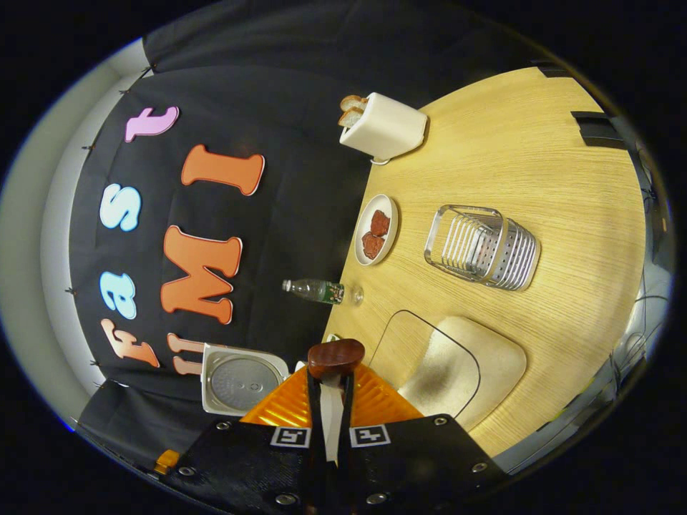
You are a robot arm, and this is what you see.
Operator: The spot at 380,166 — depth? Reply in plain English.
Robot: The spot at 380,166 sits about 717 millimeters away.
Operator: Is the spot at 288,415 less than 40 millimeters away from where the picture was taken? Write 1 for yes and 0 for no.
Robot: 0
Operator: ok so the spot at 310,400 and the spot at 394,171, which one is further away from the camera in this shot
Reply in plain English.
Robot: Looks like the spot at 394,171.
Operator: Which of the spot at 491,383 and the spot at 468,287 is at the greater distance from the camera? Reply in plain English.
Robot: The spot at 468,287 is the farther one.
Operator: Judging from the image, how far is the spot at 491,383 from the spot at 468,287? Reply in plain English.
Robot: About 171 millimeters.
Operator: Please report the distance between the lens and the spot at 142,272. Reply in plain English.
Robot: I'd say 625 millimeters.
